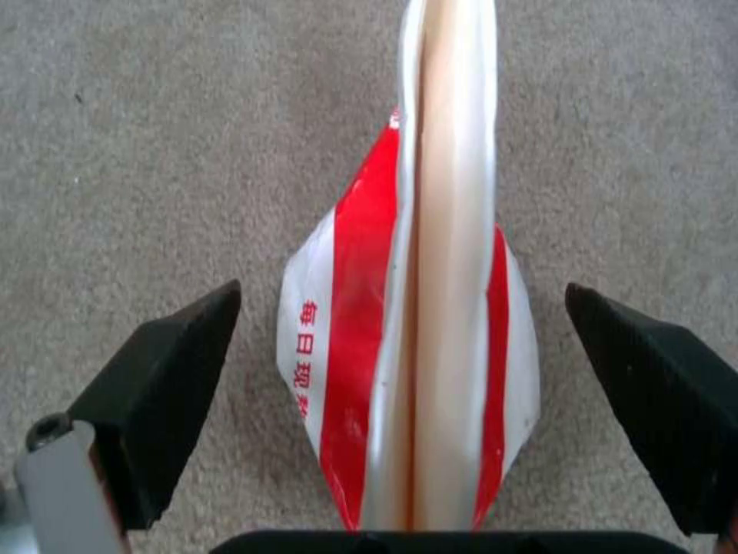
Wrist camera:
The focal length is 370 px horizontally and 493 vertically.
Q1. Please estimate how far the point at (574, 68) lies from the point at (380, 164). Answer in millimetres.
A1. About 135 mm.

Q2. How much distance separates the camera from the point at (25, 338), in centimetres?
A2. About 13.9 cm.

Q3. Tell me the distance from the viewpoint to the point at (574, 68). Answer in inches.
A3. About 8.0 in.

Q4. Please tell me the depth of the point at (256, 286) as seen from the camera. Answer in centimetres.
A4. About 15.5 cm.

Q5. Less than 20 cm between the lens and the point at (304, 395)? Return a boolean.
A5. True

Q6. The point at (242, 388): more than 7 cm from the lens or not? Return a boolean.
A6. True

